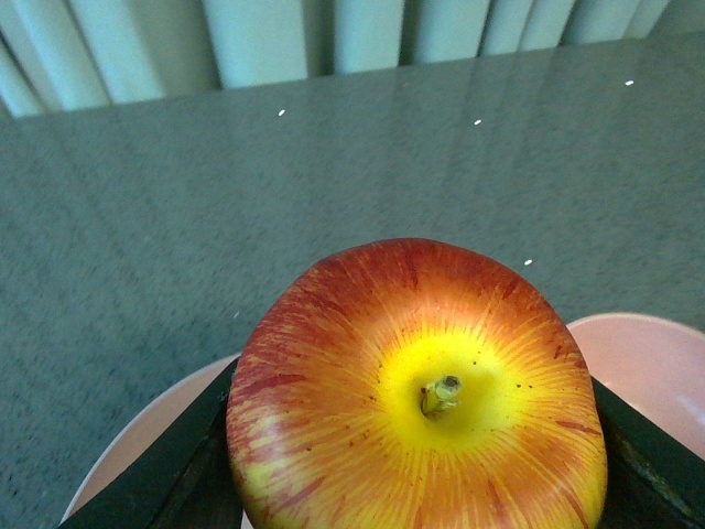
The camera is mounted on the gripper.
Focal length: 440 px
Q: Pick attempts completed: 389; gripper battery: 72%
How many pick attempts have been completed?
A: 389 pick attempts have been completed.
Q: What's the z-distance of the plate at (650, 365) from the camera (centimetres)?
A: 23.1
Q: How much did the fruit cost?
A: I can't tell that from the photo.
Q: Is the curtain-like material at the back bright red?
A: No, it is a pale bluish-green, not bright red.
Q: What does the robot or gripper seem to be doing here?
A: It seems to be picking up or placing a piece of fruit near some dishes.
